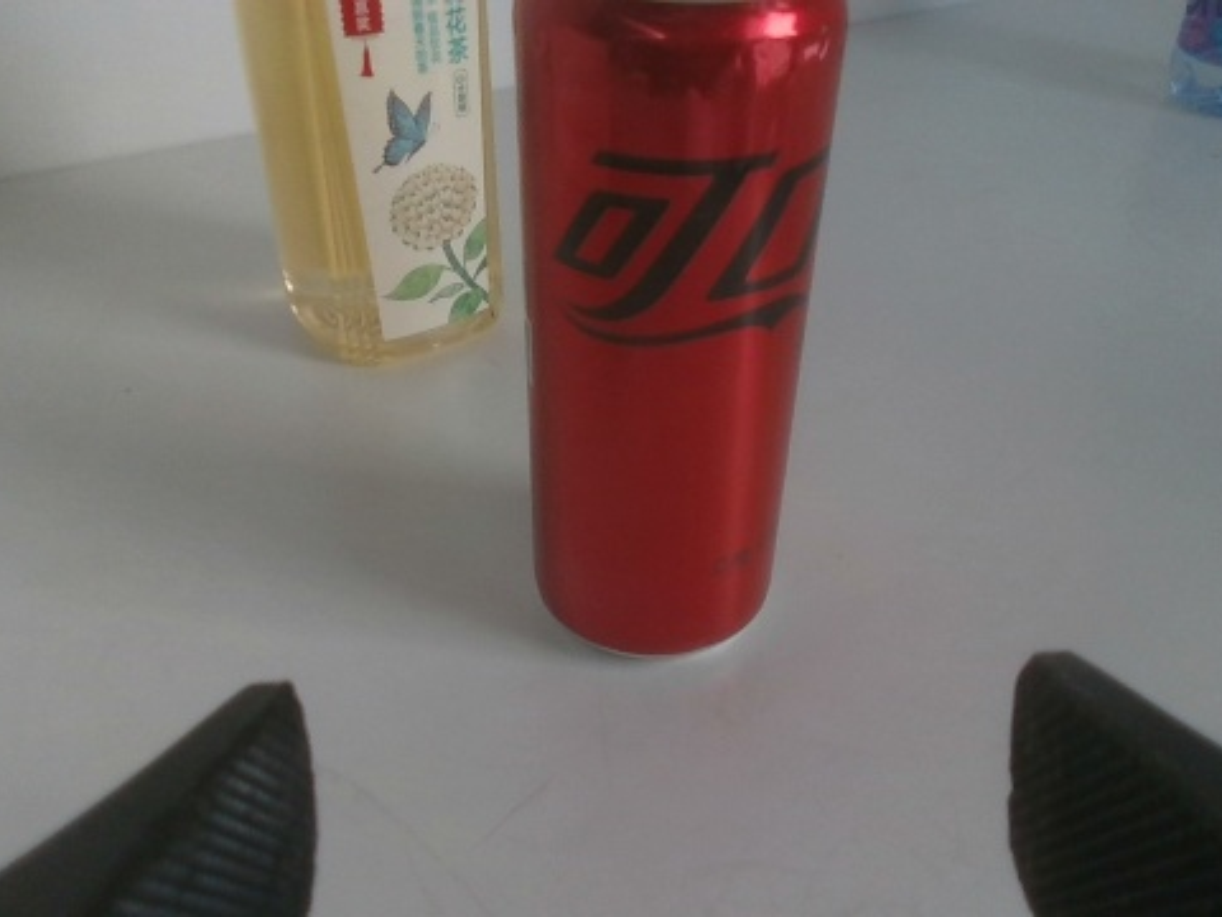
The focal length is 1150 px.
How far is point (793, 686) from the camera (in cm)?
25.8
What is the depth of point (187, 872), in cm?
8.9
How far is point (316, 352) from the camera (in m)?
0.365
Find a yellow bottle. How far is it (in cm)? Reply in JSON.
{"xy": [378, 177], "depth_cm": 31.7}
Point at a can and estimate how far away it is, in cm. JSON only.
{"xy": [670, 332], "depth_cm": 20.5}
